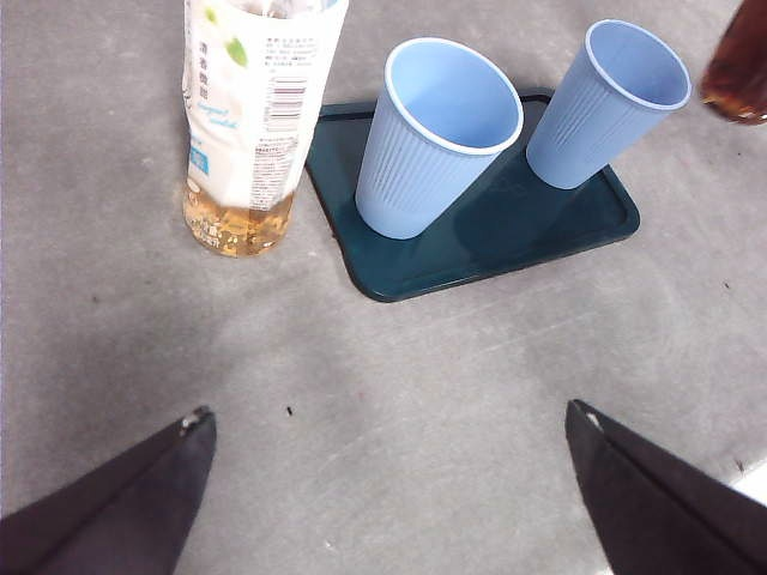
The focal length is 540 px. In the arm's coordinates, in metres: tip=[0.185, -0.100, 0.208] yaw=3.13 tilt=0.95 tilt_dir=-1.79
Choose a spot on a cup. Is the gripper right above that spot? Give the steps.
Cup: pixel (448, 110)
Where the gripper would land: (290, 542)
Offset right in the image: about 0.067 m
Offset up in the image: about 0.245 m
Image right, in the arm's axes = (cos(yaw), sin(yaw)) = (cos(3.13), sin(3.13)) = (-1.000, 0.012)
Image up, in the arm's axes = (-sin(yaw), cos(yaw)) = (-0.012, -1.000)
Move = offset right * image right + offset up * image up = 0.067 * (-1.000, 0.012) + 0.245 * (-0.012, -1.000) = (-0.070, -0.244) m
Goal = tip + move = (0.185, -0.100) + (-0.070, -0.244) = (0.115, -0.344) m
Length of the move = sqrt((-0.070)^2 + (-0.244)^2) = 0.254 m
Lined up (within 0.02 m)? 0.254 >= 0.02, so no
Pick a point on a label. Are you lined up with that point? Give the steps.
Label: pixel (257, 68)
Where the gripper would land: (290, 542)
Offset right in the image: about -0.048 m
Offset up in the image: about 0.153 m
Image right, in the arm's axes = (cos(yaw), sin(yaw)) = (cos(3.13), sin(3.13)) = (-1.000, 0.012)
Image up, in the arm's axes = (-sin(yaw), cos(yaw)) = (-0.012, -1.000)
Move = offset right * image right + offset up * image up = -0.048 * (-1.000, 0.012) + 0.153 * (-0.012, -1.000) = (0.046, -0.154) m
Goal = tip + move = (0.185, -0.100) + (0.046, -0.154) = (0.231, -0.254) m
Length of the move = sqrt(0.046^2 + (-0.154)^2) = 0.161 m
Lined up (within 0.02 m)? 0.161 >= 0.02, so no
